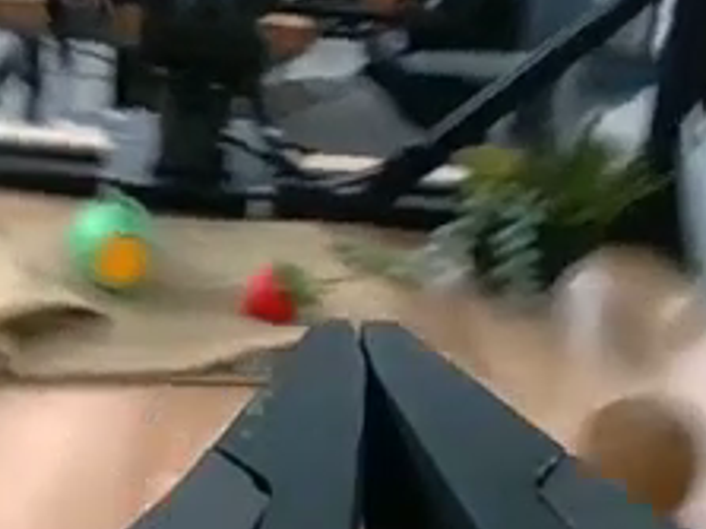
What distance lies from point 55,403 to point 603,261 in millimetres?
448

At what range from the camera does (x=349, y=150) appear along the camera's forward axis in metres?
0.81

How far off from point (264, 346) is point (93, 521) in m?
0.16

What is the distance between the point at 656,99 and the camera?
78.4 cm

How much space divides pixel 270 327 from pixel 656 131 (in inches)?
14.66

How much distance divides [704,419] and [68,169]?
47.1 centimetres

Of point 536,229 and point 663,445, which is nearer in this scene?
point 663,445

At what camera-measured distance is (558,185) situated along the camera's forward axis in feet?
2.15

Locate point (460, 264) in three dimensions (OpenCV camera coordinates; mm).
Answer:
(71, -1, 702)

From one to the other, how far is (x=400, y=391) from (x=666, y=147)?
744 mm

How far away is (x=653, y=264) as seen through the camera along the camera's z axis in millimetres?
788

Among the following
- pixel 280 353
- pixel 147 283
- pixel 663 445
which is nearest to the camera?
pixel 663 445

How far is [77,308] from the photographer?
0.55 metres

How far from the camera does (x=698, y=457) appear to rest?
1.500 ft

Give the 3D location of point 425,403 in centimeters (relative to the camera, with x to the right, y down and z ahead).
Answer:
(0.6, 1.1, 8.5)

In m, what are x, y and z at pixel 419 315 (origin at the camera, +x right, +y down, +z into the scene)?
(0.039, 0.030, 0.639)

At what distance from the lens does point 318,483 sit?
0.07 m

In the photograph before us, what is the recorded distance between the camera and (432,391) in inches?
3.48

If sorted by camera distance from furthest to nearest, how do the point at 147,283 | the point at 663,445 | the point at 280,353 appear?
the point at 147,283 → the point at 280,353 → the point at 663,445

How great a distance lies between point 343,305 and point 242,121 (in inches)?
8.89

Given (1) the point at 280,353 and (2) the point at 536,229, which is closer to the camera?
(1) the point at 280,353

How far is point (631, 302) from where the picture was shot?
0.71 m
